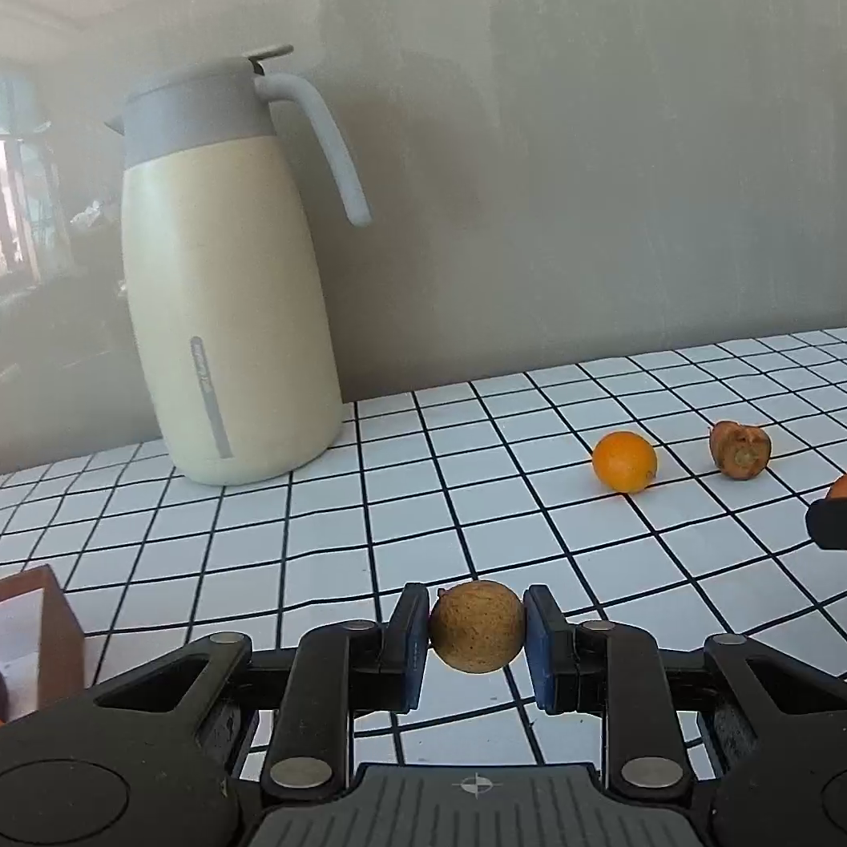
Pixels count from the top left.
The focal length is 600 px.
Using the wrist camera's axes, express the position of the cream thermal jug at column 229, row 278 relative to the orange at column 623, row 462 as left/right, up/down and forward/back distances.
Answer: left 0.220m, then up 0.106m, then forward 0.003m
Using the brown-walled box at column 56, row 627 as the baseline, is the small round tan fruit at column 477, row 627 farther from the camera or closer to it?
Answer: closer
Which horizontal direction in the frame leads the brown-walled box at column 56, row 627 to the small round tan fruit at column 477, row 627?
Answer: right
Take the small round tan fruit at column 477, row 627 as the reference point: in the frame, is the orange at column 623, row 462 up or down from it?
Answer: up
So the gripper opens to 0.024m. Is the orange at column 623, row 462 too wide for it?
Answer: yes
From the brown-walled box at column 56, row 627, is the cream thermal jug down or up in the frame?
Answer: up
